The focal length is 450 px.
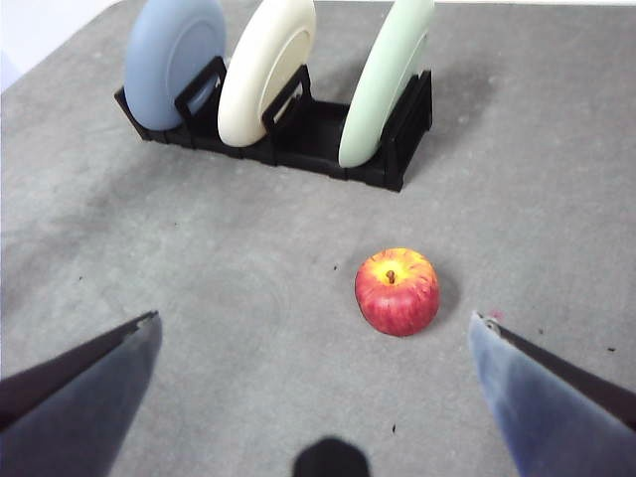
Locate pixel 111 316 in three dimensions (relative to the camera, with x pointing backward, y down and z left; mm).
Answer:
(-479, 85, 228)

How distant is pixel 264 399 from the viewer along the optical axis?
39.2cm

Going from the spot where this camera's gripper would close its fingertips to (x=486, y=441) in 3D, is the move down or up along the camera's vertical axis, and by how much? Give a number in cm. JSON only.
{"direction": "down", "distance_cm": 12.9}

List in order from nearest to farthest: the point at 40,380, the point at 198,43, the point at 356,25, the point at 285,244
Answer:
the point at 40,380 → the point at 285,244 → the point at 198,43 → the point at 356,25

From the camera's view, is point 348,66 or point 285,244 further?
point 348,66

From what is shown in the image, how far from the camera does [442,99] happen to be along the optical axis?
22.88 inches

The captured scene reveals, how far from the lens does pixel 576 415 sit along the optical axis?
9.0 centimetres

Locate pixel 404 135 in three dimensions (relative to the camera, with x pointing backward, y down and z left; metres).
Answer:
(-0.480, -0.109, -0.084)

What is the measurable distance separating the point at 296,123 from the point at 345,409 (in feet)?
1.217

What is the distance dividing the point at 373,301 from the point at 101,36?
0.858m

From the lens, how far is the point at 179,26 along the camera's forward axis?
508mm

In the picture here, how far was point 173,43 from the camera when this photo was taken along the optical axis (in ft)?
1.681

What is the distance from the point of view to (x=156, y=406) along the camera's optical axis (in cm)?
40.7

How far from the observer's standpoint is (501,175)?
19.24 inches

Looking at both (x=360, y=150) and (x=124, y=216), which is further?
(x=124, y=216)

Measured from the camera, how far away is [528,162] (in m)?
0.491

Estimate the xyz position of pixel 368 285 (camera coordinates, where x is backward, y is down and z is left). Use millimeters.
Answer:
(-370, 40, -35)

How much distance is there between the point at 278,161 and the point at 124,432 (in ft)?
1.564

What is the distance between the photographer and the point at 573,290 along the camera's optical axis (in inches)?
15.54

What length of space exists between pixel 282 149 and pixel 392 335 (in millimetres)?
284

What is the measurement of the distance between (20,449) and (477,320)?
0.115 meters

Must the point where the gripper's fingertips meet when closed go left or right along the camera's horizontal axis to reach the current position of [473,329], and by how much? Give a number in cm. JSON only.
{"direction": "right", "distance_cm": 4.5}

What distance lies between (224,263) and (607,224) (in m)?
0.387

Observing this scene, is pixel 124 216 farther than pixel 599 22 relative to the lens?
No

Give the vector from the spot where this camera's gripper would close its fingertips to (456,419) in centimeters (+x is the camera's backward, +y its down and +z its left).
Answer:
(-21.8, 11.7, -10.2)

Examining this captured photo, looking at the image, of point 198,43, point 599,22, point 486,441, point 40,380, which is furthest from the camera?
point 599,22

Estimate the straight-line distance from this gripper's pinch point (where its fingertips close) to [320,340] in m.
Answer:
0.290
